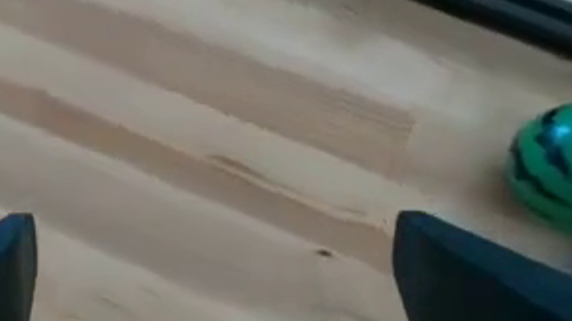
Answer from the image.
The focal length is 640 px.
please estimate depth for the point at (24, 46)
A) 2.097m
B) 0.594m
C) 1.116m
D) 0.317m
D
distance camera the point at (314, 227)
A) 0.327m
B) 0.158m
A
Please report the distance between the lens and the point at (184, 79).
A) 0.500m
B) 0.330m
B
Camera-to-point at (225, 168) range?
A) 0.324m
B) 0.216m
A
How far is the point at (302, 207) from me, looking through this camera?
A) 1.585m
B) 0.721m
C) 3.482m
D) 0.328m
D
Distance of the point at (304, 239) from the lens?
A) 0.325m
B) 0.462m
A
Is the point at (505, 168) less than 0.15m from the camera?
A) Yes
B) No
B
